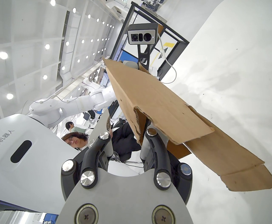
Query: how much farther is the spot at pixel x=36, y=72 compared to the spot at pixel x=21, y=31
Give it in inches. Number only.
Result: 38
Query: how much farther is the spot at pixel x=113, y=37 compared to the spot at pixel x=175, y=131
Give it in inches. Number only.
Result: 221
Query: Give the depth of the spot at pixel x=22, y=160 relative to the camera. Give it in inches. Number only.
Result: 10
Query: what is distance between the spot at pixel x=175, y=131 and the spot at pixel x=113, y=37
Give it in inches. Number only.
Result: 276
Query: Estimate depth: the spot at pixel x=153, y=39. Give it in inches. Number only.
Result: 9
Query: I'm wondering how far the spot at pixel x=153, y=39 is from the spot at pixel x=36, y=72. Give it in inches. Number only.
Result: 176
